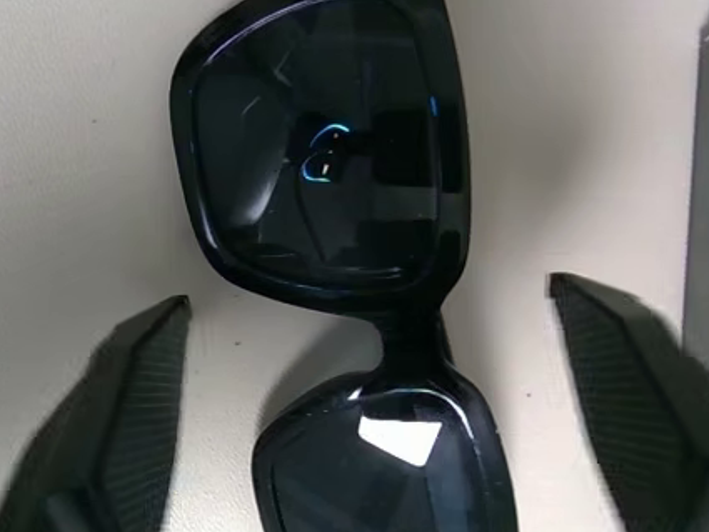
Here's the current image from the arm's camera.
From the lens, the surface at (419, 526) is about 13.5cm away.
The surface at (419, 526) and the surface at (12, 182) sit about 10.4cm from each other.
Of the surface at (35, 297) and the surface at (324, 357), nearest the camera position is the surface at (35, 297).
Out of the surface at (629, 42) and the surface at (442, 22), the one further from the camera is the surface at (629, 42).
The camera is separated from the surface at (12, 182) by 11.7cm.
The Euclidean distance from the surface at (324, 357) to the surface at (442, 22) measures 7.1cm.
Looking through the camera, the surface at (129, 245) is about 12.5cm away.
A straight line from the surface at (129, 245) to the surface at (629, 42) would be 11.8cm long.
